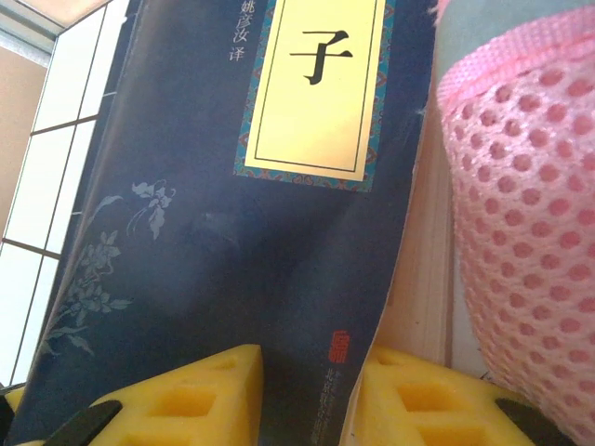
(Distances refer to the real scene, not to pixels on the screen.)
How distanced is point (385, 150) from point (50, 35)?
460 mm

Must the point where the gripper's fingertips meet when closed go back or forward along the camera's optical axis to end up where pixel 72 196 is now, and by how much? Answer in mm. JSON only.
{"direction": "forward", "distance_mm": 160}

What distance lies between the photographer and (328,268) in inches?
3.91

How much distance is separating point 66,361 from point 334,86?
11.6 centimetres

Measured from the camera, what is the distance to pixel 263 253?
10.6 cm

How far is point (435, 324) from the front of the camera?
95 mm

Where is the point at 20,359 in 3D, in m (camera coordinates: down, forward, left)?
(0.092, 0.252, 0.192)

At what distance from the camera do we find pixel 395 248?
97mm

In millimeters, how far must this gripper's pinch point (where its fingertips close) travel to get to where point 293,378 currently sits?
8

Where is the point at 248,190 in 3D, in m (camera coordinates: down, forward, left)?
(-0.011, 0.108, 0.014)

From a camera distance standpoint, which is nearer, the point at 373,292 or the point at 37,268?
the point at 373,292

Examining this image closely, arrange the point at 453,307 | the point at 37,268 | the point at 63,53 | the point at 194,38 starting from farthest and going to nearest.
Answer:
the point at 63,53 → the point at 37,268 → the point at 194,38 → the point at 453,307

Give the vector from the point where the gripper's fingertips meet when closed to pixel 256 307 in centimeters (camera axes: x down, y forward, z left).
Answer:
(-1.1, 1.2, 1.4)

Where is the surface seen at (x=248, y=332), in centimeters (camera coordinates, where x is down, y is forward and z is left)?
(3.0, 10.5, 1.4)

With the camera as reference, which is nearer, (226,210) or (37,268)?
(226,210)

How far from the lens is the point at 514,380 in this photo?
2.50 inches

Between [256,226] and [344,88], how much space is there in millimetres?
46

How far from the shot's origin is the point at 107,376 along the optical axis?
107mm

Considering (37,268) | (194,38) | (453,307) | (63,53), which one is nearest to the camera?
(453,307)

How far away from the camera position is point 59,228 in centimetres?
25.6

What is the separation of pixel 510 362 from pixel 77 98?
1.085 ft

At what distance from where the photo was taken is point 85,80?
0.931ft

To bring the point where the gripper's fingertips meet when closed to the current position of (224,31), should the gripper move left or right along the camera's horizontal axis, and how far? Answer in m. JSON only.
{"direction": "left", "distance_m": 0.025}

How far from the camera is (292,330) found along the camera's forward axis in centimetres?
10.0

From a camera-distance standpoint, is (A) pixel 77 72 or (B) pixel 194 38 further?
(A) pixel 77 72

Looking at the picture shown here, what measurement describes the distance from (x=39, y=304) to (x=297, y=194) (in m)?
0.240
